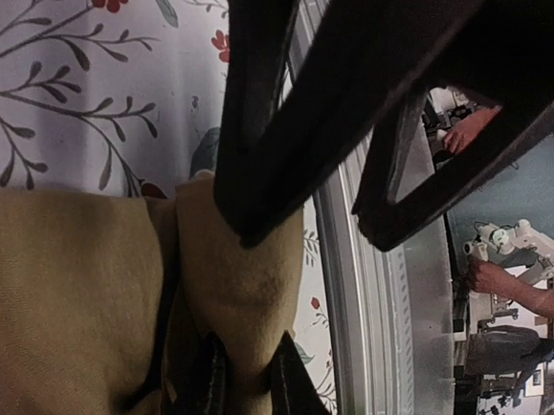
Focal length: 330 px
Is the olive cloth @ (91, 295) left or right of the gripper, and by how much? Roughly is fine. Left by 4 centimetres.
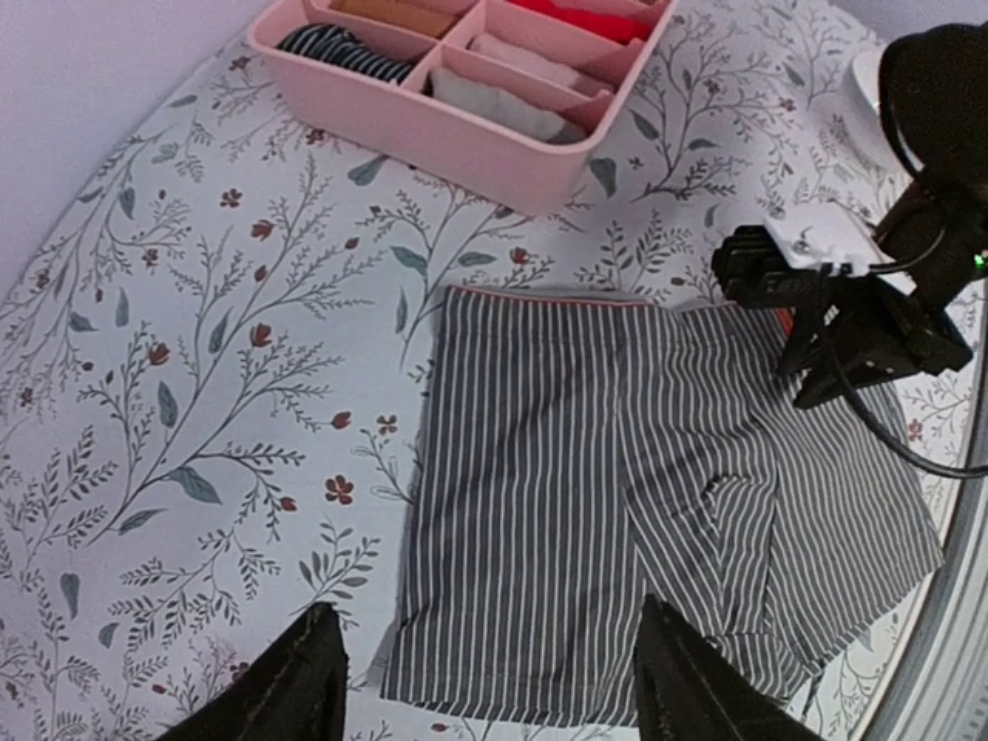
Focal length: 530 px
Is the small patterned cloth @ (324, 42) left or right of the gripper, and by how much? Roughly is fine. Left by 11 centimetres.
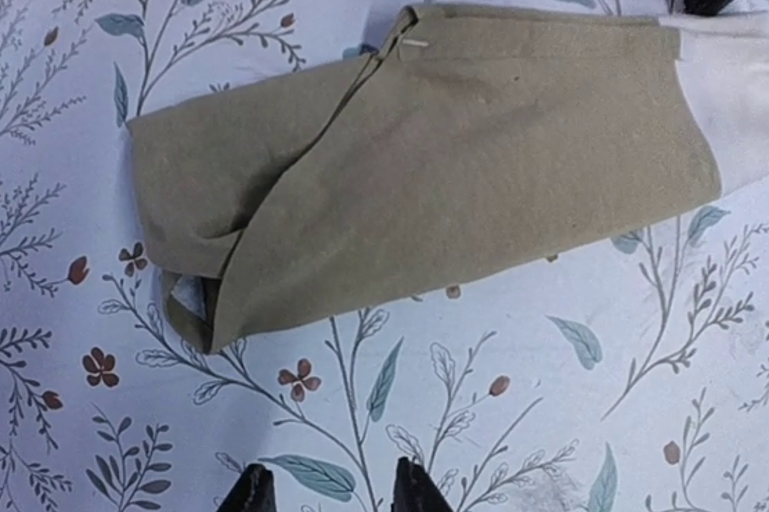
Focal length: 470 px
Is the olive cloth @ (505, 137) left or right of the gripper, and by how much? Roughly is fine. Right by 6 centimetres.
